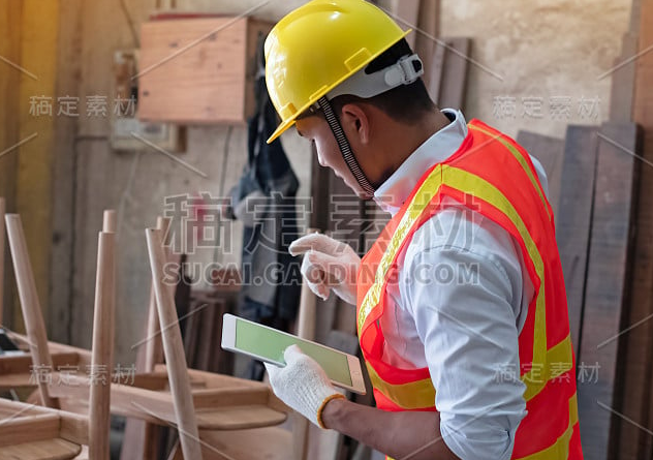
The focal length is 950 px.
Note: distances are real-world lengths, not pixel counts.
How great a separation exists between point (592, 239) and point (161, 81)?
225 cm

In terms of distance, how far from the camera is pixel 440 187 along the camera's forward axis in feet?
5.07

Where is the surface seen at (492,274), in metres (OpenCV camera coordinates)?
(0.25, 0.07, 1.43)

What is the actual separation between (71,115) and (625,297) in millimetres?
3159

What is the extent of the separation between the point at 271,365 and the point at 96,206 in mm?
3488

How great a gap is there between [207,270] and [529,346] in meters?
3.22

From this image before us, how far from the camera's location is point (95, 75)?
5047 mm

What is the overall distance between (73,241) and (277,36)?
3.69 m

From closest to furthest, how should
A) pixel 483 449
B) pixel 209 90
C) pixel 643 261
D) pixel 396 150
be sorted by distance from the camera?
1. pixel 483 449
2. pixel 396 150
3. pixel 643 261
4. pixel 209 90

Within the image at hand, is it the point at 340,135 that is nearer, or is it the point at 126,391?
the point at 340,135

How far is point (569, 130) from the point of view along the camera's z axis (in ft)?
11.0

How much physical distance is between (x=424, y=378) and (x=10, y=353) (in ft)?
6.51

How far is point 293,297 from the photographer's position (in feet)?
13.4

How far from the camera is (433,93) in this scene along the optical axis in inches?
149

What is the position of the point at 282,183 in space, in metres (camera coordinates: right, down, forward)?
(-0.19, -0.20, 4.11)

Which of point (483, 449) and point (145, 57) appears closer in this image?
point (483, 449)

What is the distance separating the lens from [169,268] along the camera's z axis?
2988 mm

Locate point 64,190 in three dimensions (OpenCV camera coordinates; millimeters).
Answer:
(-1429, -214, 5192)

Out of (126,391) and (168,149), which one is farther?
(168,149)

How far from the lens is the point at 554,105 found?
142 inches

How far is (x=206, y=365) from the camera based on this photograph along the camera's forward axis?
4286 millimetres

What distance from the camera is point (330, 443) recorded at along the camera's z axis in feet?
12.1

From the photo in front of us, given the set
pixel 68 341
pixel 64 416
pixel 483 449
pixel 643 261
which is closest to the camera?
pixel 483 449
